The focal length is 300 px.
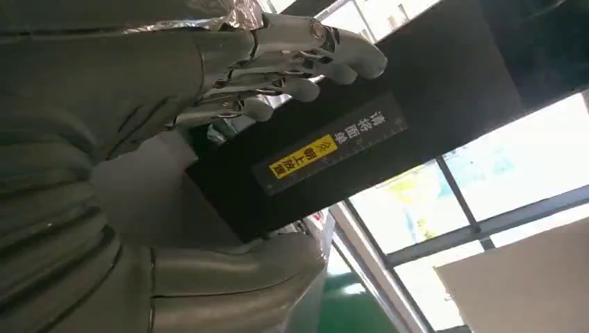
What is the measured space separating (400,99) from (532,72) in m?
0.126

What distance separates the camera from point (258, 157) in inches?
16.12

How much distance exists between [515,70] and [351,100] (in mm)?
164

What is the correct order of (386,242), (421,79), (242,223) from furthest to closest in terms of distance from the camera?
(386,242), (242,223), (421,79)

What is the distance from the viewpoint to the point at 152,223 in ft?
1.185

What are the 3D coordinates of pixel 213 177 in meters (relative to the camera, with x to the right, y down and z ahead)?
(-0.128, 0.014, 0.441)

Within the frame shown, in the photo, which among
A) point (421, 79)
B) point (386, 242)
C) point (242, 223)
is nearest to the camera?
point (421, 79)

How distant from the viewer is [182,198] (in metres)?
0.422

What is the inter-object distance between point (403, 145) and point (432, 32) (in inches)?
4.87

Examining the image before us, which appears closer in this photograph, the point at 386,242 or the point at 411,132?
the point at 411,132

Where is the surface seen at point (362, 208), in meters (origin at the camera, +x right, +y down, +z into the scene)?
(0.521, 0.338, 2.463)

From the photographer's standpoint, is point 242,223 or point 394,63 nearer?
point 394,63

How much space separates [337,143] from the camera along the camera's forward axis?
14.72 inches

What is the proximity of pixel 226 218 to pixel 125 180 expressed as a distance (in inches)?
6.30

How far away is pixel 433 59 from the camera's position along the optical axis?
30.7 centimetres

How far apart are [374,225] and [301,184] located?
2.199 m

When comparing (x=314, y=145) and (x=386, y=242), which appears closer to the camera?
(x=314, y=145)

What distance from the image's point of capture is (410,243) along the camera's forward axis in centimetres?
241.5

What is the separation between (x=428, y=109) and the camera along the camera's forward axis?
0.329 meters

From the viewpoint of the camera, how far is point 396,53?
0.314m

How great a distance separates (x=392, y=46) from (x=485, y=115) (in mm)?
125

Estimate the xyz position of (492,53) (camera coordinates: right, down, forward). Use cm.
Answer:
(19.1, -11.3, 29.3)

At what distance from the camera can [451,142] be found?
33.6cm
